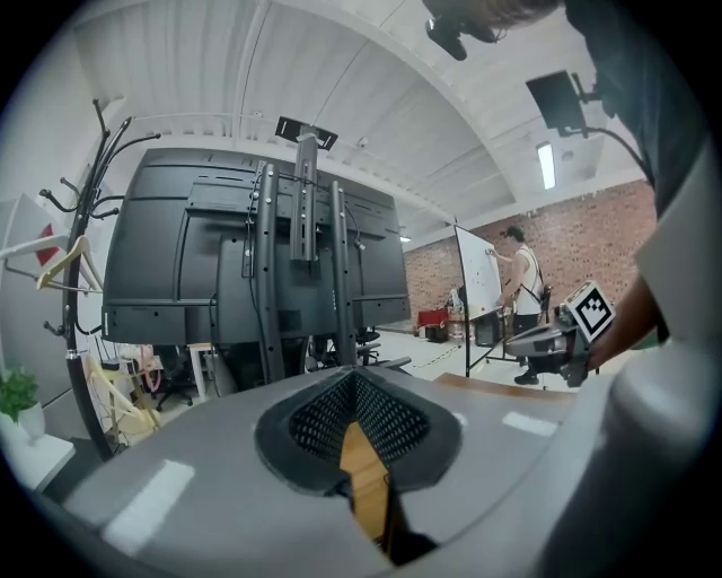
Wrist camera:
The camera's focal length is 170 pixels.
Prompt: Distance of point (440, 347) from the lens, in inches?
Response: 123.7

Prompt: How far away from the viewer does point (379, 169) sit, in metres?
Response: 2.102

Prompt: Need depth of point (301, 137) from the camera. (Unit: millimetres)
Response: 490

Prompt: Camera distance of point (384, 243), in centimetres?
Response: 76.1

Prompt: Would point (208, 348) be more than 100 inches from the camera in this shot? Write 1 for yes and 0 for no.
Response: 0

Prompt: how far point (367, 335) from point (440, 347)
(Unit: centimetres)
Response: 157.9

